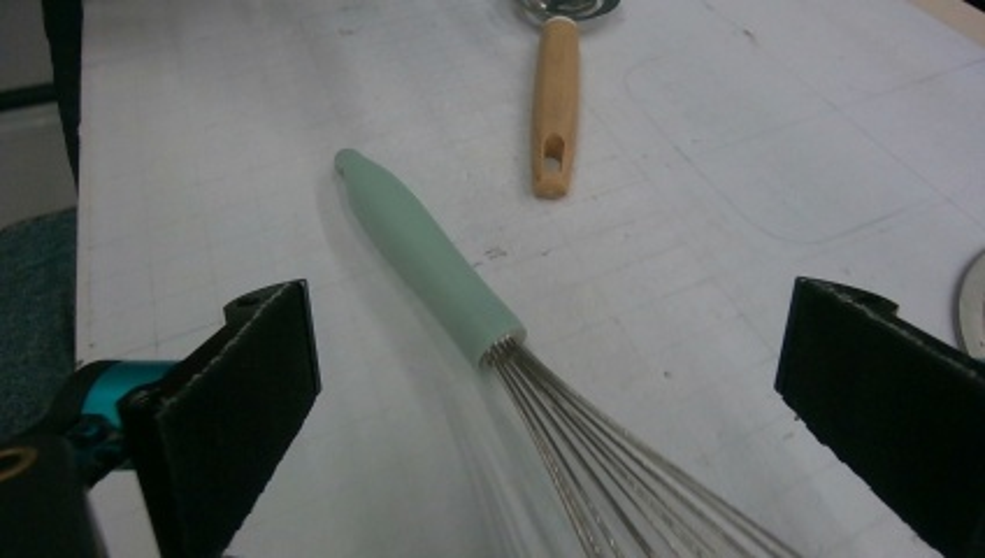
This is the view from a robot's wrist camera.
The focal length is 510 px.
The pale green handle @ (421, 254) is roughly 2.4 cm across.
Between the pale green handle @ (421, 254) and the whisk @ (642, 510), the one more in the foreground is the whisk.
